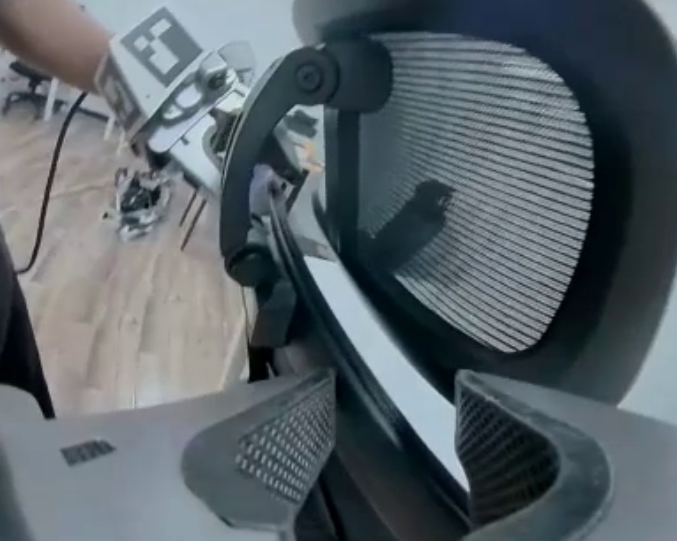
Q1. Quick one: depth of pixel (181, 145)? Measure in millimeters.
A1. 198 millimeters

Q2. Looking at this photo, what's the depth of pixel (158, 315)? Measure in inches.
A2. 44.2 inches

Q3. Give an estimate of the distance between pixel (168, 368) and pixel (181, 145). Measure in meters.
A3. 1.050 meters

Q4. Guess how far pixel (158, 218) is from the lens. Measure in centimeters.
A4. 158.7 centimeters

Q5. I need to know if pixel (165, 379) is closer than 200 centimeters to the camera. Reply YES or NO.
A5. YES

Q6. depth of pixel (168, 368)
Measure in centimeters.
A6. 97.0 centimeters

